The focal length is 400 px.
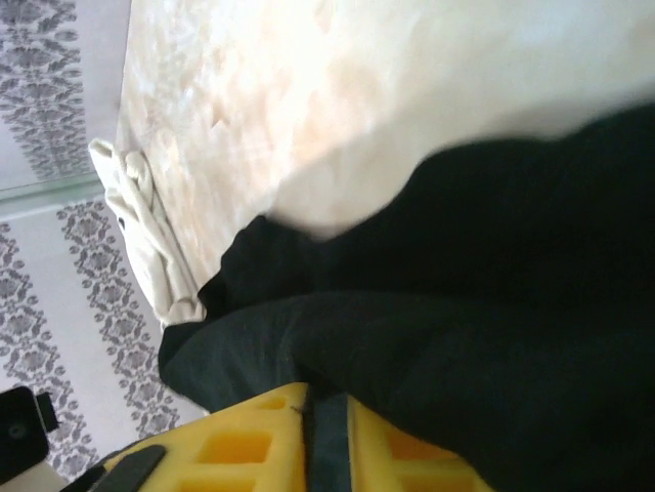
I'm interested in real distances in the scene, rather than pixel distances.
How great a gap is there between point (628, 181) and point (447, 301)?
40 millimetres

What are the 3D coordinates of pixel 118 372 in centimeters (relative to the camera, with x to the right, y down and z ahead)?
(-35.3, 20.6, 67.4)

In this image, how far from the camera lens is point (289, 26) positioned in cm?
13.2

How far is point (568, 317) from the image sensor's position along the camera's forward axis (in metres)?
0.07

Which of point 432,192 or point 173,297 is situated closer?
point 432,192

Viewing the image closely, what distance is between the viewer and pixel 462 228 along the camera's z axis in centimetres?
9.2

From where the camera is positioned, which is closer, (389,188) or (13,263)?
(389,188)

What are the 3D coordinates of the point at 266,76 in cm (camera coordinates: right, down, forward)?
(-2.4, -6.7, 15.4)

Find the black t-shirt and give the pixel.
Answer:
(461, 338)

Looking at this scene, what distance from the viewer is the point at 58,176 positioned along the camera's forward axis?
620 mm

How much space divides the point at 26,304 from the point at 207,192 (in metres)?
0.54

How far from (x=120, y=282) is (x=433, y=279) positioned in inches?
27.51

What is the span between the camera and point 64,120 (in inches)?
16.84

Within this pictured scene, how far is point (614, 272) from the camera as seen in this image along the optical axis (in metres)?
0.07

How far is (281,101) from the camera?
5.95 inches

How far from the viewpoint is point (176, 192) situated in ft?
1.11

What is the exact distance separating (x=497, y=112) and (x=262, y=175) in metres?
0.12
